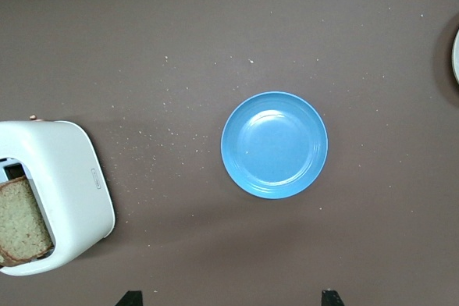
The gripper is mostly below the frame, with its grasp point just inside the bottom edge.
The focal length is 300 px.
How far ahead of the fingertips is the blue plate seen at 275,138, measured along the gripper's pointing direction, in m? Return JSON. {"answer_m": 0.420}
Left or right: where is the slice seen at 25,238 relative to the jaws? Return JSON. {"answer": "left"}
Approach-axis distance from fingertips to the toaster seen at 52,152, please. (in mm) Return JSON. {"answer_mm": 281}
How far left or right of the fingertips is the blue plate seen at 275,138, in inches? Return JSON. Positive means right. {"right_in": 2.1}
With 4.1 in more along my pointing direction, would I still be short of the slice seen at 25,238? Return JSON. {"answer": true}
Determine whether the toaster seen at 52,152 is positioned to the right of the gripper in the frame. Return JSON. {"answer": false}
